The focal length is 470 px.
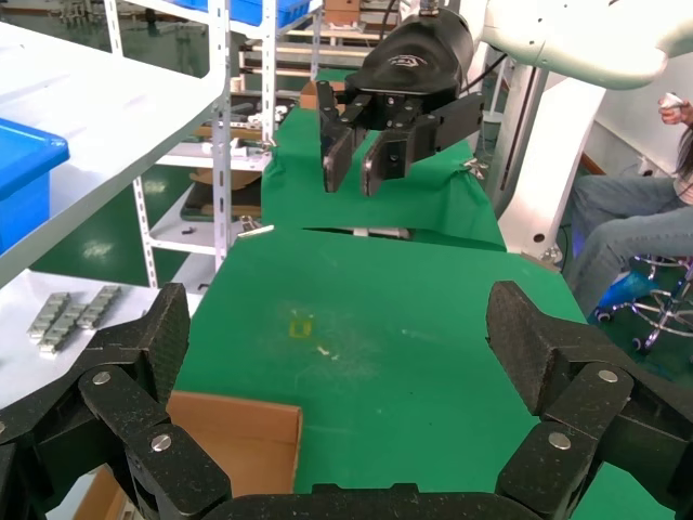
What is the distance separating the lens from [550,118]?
183.8 cm

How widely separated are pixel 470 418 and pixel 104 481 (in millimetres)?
421

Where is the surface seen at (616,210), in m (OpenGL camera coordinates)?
(1.179, 0.216, -2.174)

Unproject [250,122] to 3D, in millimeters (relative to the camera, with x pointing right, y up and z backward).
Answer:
(-342, 485, -1649)

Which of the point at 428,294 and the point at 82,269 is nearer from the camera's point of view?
the point at 428,294

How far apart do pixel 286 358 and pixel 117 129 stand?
1.187 ft

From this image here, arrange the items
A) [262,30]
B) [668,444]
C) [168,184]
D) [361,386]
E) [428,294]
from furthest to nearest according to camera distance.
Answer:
[168,184], [262,30], [428,294], [361,386], [668,444]

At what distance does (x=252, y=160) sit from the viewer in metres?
1.565

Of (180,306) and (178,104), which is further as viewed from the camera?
(178,104)

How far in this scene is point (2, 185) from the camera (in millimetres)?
286

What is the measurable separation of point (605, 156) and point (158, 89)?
153.90 inches

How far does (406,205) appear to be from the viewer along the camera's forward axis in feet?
4.850

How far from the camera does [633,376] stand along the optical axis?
0.112m

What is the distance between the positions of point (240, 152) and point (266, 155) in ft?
0.317

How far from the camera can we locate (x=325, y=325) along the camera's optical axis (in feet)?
2.351

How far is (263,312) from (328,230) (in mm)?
847

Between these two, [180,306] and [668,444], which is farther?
[180,306]

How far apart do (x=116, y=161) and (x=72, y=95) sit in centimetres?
17.2

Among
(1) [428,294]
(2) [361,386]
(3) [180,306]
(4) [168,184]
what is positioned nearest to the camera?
(3) [180,306]

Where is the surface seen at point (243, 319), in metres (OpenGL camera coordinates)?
(-0.159, -0.090, -0.707)

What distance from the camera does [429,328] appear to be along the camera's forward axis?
735mm

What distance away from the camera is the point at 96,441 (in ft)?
0.318

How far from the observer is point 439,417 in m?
0.594
